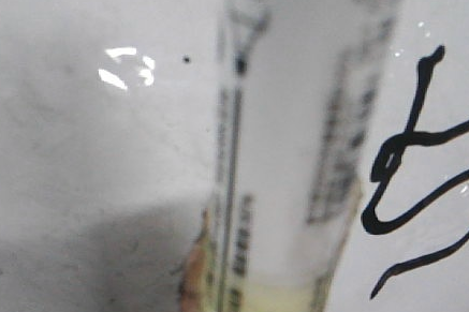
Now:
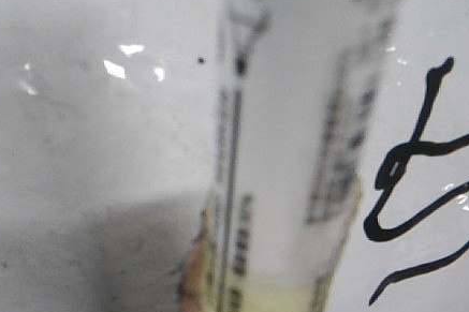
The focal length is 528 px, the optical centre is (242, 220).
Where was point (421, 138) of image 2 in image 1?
[415, 129]
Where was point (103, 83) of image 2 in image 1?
[89, 86]
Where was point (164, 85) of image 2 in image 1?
[151, 85]
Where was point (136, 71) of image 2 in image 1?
[122, 72]
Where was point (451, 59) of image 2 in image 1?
[442, 48]
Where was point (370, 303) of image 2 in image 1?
[372, 297]
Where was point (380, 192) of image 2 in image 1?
[376, 184]
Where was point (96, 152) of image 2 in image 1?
[85, 156]
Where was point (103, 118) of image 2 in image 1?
[91, 121]
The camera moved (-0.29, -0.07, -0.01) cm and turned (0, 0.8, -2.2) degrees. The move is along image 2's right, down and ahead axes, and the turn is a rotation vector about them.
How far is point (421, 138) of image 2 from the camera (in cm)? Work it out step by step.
In image 1: (415, 129)
Lens distortion: small
Without the rotation = (415, 129) rotated by (0, -0.8, 2.2) degrees = (410, 136)
Shift in x = 410 - 421 = -11 px
Pixels from centre = 410 - 242 = 168 px
Depth = (focal length × move right - pixels from centre × move ahead) / shift = (528 × (-0.29) - 168 × (-0.01)) / (-11) = (-153.12 - (-1.68)) / (-11) = -151.44 / (-11) = 13.8 cm
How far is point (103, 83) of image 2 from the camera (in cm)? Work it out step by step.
In image 1: (89, 86)
Lens distortion: small
Without the rotation = (89, 86) rotated by (0, -0.8, 2.2) degrees = (86, 80)
Shift in x = 86 - 103 = -17 px
Pixels from centre = 86 - 242 = -156 px
Depth = (focal length × move right - pixels from centre × move ahead) / shift = (528 × (-0.29) - (-156) × (-0.01)) / (-17) = (-153.12 - 1.56) / (-17) = -154.68 / (-17) = 9.1 cm
